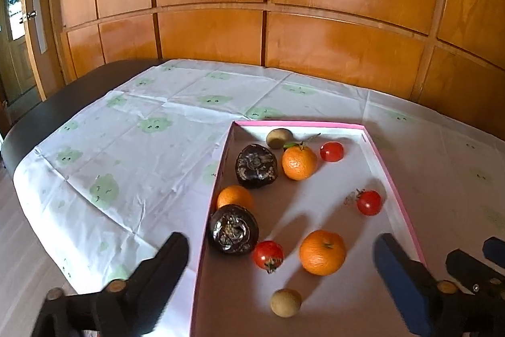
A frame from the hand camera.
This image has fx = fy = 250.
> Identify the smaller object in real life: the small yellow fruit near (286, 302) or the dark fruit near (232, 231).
The small yellow fruit.
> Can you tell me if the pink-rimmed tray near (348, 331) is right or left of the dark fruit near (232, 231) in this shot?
Right.
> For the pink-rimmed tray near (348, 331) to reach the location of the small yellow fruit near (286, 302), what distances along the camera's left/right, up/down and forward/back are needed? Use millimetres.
Left: 51 mm, up: 35 mm, back: 0 mm.
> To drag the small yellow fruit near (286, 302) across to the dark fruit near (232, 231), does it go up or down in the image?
Up.
